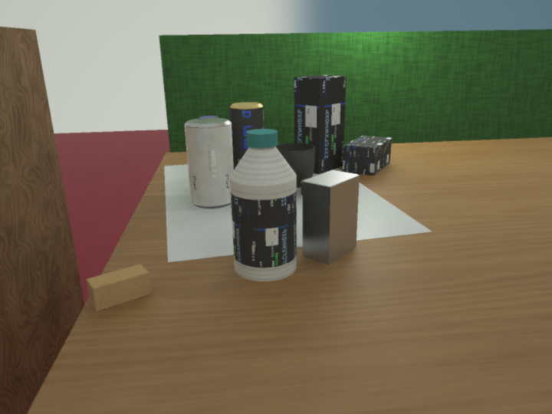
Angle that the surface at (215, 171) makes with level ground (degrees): 90
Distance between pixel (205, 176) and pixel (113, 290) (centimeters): 26.3
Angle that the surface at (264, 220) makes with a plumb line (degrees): 0
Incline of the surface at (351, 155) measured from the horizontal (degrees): 90
